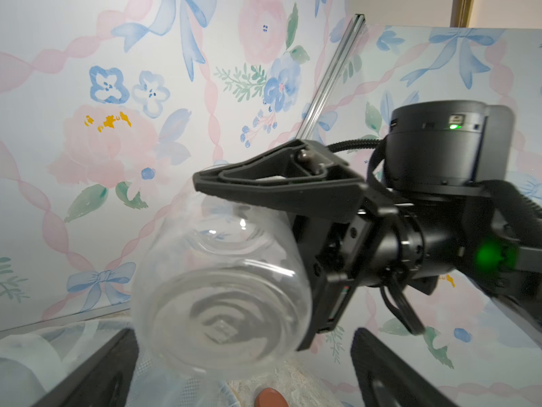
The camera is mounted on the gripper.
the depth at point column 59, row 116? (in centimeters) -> The depth is 32 cm.
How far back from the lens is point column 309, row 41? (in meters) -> It's 0.66 m away.
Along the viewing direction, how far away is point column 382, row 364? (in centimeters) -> I'd say 8 cm.
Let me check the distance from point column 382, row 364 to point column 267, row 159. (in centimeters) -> About 10 cm, straight-line.
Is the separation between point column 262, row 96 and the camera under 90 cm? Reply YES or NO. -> YES.
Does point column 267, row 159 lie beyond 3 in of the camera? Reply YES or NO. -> YES.
